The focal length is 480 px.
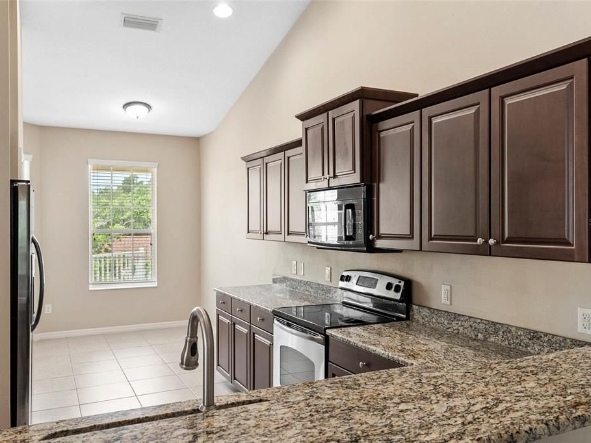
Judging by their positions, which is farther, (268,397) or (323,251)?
(323,251)

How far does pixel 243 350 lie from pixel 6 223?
2.19m

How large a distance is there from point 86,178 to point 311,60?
3.81 metres

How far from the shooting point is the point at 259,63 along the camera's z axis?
16.6ft

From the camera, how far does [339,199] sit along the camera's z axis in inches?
121

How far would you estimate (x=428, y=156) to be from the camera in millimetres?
2417

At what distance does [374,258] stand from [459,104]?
4.76 feet

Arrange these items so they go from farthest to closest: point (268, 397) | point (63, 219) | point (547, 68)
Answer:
point (63, 219) > point (547, 68) > point (268, 397)

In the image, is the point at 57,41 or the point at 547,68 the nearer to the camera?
the point at 547,68

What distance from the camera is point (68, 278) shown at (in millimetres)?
6376

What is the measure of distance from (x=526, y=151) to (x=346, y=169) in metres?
1.23

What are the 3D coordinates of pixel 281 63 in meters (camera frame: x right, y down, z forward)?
(-0.14, -1.56, 4.76)

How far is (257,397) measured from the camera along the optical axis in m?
1.21

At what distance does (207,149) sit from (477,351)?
5315 millimetres

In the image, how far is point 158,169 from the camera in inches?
273

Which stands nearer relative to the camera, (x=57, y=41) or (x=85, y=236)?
(x=57, y=41)

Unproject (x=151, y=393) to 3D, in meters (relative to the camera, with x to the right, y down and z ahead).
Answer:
(-1.30, 1.55, 4.35)

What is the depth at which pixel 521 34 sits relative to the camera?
2.34 m

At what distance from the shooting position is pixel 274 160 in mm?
4230

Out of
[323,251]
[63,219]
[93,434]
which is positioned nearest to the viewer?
[93,434]

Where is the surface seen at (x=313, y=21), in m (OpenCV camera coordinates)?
(0.15, -1.75, 4.23)

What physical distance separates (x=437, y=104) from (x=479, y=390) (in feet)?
5.11

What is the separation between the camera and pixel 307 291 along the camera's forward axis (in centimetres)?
427
